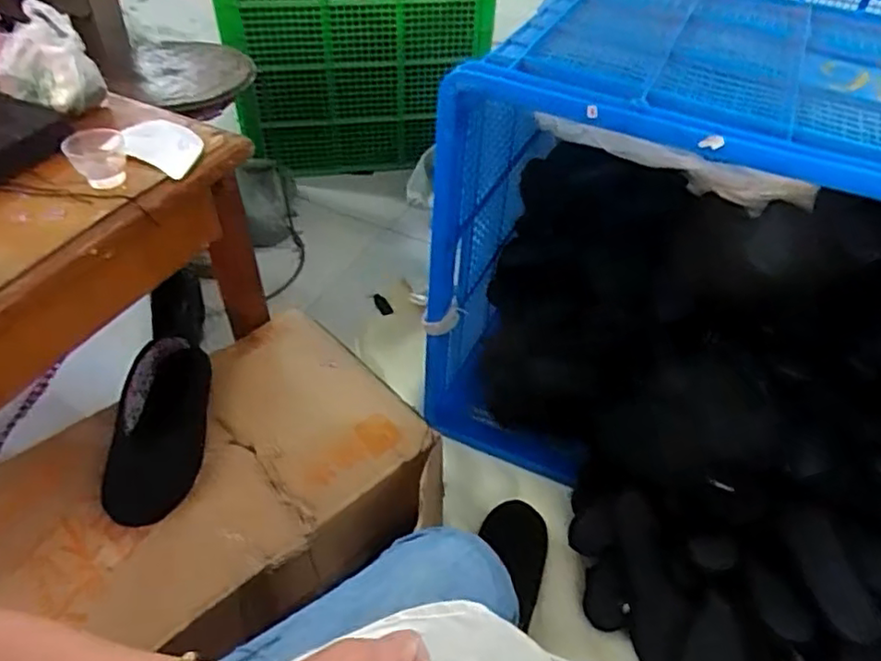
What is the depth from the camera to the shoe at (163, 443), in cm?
76.2
